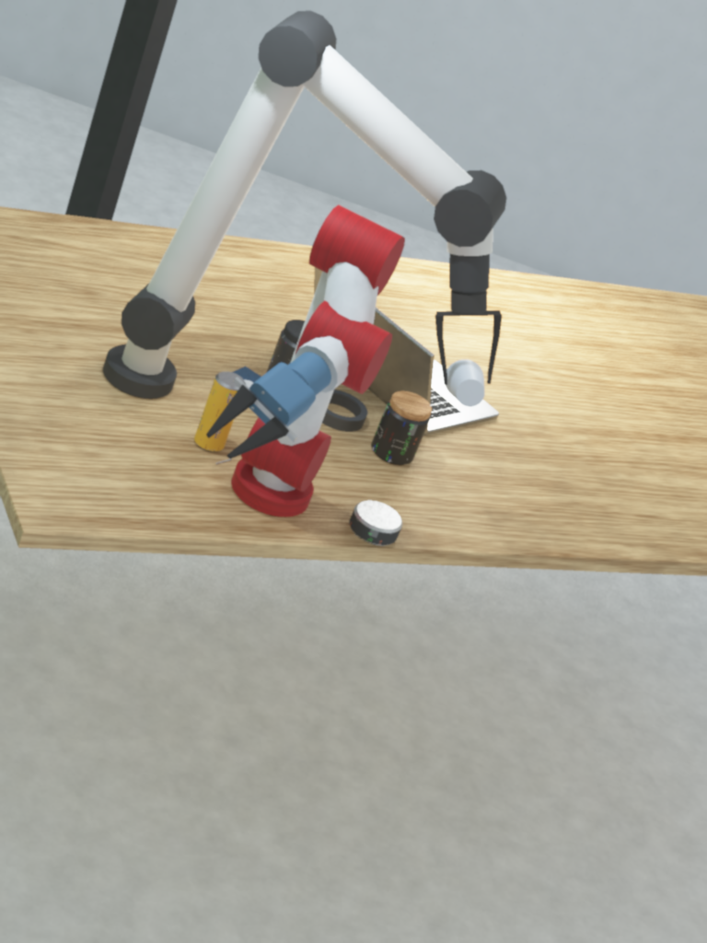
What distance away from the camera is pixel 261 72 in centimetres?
301.9

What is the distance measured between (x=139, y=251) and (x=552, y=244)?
2.902m

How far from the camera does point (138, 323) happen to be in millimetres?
3245

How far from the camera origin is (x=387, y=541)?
316.9cm

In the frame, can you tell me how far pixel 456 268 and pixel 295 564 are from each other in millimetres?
1607

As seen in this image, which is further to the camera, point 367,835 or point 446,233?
point 367,835

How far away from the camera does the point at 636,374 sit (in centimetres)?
404.0

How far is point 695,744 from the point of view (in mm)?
4510

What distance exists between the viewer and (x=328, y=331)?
285.4 cm

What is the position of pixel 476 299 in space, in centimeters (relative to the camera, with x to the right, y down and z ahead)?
(19.8, -27.7, 310.5)

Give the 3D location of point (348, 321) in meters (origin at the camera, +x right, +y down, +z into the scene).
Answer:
(-0.008, -0.222, 2.864)

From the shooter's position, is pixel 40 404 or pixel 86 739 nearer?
pixel 40 404

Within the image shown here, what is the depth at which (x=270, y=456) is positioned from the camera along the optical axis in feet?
10.182

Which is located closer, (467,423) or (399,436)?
(399,436)

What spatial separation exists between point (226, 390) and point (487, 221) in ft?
1.684

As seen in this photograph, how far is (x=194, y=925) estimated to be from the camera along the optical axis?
351.8 cm

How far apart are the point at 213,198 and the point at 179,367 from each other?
41.4cm

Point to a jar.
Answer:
[401, 428]
